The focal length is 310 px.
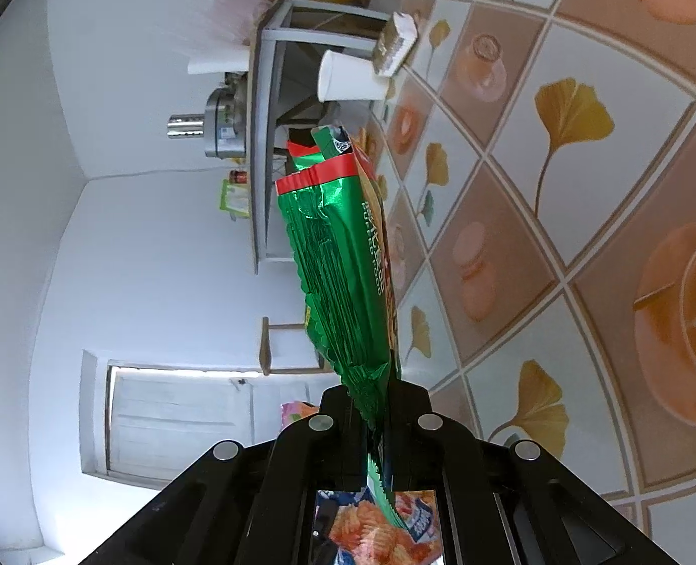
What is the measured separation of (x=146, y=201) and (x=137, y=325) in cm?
107.5

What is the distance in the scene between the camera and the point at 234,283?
2.043m

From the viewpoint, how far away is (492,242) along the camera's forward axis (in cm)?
15.4

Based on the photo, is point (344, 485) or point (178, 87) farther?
point (178, 87)

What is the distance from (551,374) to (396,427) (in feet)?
0.262

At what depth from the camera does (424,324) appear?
0.236 m

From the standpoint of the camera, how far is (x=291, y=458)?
6.4 cm

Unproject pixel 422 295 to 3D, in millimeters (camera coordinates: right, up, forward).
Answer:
(59, -10, 242)

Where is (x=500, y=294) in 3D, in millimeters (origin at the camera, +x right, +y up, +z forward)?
(79, -6, 147)

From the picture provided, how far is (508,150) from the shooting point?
137mm

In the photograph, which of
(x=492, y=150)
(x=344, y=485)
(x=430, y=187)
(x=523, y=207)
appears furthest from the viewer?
(x=430, y=187)

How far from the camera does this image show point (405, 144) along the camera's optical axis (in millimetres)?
281

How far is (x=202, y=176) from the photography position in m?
2.383

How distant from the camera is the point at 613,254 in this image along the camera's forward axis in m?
0.079

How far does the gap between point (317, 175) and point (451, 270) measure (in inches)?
6.07

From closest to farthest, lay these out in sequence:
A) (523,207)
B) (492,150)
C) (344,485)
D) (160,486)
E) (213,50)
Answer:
(344,485), (523,207), (492,150), (213,50), (160,486)

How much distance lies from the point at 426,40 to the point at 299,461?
327 mm

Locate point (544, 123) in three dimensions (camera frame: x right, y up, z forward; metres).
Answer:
(0.089, 0.075, 0.108)

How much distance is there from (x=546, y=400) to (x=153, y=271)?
2.400m

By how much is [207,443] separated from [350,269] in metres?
2.152

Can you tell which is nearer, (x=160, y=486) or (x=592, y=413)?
(x=592, y=413)

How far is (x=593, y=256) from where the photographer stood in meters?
0.088

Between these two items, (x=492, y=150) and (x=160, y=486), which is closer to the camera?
(x=492, y=150)
